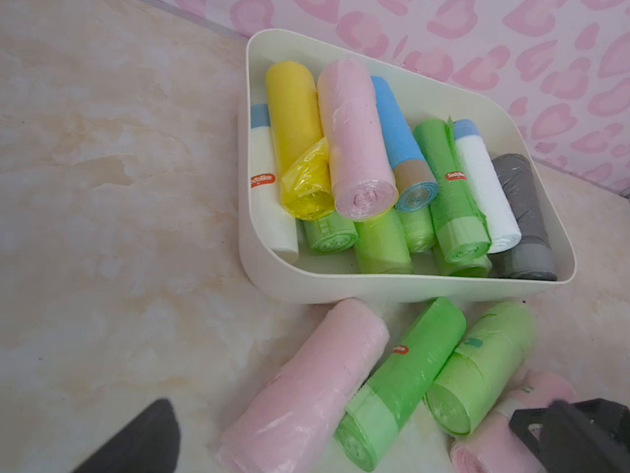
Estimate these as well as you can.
Along the image's vertical axis, the blue roll at (x=413, y=174) is displaced from the pink trash-bag roll at (x=272, y=447) in this direction: up.
Looking at the storage box at (x=320, y=279) and the dark green roll at (x=458, y=218), the one lying farther from the gripper's fingertips is the dark green roll.
The sideways direction that takes the gripper toward the pink trash-bag roll at (x=272, y=447) is left.
To place the pink trash-bag roll at (x=272, y=447) at the blue roll at (x=413, y=174), the robot would have to move it horizontally to the right in the image.
depth from camera, the pink trash-bag roll at (x=272, y=447) vs the blue roll at (x=413, y=174): closer
